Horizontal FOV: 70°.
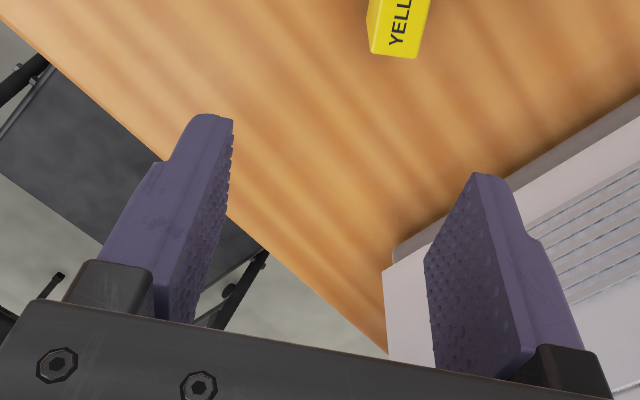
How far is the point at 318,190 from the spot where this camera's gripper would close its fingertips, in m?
0.222

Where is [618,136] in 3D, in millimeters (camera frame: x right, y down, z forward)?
(176, -37, 271)

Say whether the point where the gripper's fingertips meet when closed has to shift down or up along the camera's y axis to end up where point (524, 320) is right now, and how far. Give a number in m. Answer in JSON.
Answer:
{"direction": "down", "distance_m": 0.024}

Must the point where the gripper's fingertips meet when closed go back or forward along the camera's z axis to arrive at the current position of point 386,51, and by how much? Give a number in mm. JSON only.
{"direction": "forward", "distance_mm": 96}

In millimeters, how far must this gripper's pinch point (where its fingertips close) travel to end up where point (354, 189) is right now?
220

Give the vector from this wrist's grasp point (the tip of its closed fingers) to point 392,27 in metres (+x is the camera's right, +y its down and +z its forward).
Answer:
(0.029, -0.082, 0.089)

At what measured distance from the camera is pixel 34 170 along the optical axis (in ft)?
2.210

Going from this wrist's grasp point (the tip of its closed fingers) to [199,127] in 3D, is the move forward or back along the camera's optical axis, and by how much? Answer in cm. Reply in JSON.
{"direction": "back", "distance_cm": 2.2}

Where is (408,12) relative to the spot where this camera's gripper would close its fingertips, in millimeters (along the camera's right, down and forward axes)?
(36, -87, 85)

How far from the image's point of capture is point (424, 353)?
0.267 metres

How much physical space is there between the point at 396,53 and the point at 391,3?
2.3cm

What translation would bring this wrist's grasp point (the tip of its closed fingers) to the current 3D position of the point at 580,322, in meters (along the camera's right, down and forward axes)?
(0.115, 0.058, 0.082)

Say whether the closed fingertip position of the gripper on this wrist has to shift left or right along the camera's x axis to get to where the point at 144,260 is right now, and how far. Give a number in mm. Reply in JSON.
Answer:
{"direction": "left", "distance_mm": 36}

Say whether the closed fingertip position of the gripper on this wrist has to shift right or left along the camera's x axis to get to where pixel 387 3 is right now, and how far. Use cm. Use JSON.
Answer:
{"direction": "right", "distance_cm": 2.6}

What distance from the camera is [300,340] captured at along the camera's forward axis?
154.5 cm

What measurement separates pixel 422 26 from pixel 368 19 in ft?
0.166

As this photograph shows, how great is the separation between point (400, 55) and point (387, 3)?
2.5 centimetres

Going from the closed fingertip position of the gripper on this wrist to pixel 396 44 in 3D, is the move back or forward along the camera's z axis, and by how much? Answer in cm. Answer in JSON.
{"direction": "forward", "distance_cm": 9.4}

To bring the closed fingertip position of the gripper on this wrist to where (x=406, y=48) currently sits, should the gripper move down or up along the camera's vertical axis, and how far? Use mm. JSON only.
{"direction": "up", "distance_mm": 73}

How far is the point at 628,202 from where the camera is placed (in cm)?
23.5
